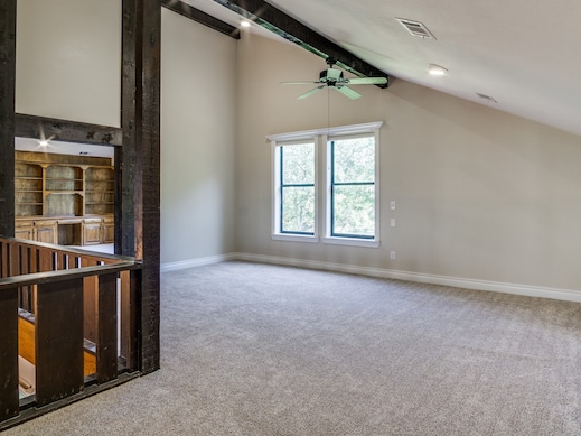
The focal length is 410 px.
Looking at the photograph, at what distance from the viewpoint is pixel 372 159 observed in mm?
6825

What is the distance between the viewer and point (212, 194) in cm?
788

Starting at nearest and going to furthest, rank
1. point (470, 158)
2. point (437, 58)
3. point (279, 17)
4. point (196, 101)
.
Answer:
point (437, 58)
point (279, 17)
point (470, 158)
point (196, 101)

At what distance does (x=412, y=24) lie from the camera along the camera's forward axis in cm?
276

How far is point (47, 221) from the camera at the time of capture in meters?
9.23

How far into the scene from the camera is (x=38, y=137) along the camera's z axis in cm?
522

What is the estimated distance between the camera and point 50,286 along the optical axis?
2.55m

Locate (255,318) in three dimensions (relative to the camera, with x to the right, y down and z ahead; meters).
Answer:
(-0.38, 1.09, 4.42)

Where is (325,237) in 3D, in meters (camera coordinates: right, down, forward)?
(0.61, 0.34, 7.30)

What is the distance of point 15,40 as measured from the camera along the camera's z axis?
427cm

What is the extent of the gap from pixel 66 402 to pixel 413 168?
17.9ft

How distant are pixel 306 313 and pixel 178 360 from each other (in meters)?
1.74

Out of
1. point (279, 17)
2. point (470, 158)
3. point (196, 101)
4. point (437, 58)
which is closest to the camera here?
point (437, 58)

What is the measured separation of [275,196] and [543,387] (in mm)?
5554

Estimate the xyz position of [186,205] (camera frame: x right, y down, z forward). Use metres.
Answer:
(-1.91, -0.23, 7.37)

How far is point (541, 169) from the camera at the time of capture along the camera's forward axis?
545cm

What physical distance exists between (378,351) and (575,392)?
136cm

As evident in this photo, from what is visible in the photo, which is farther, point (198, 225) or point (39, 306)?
point (198, 225)

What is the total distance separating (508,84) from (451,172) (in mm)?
2567

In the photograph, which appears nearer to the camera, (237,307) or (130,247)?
(237,307)

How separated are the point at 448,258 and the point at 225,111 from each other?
4.94 metres

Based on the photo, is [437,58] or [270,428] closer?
[270,428]

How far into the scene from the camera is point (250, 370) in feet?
10.3
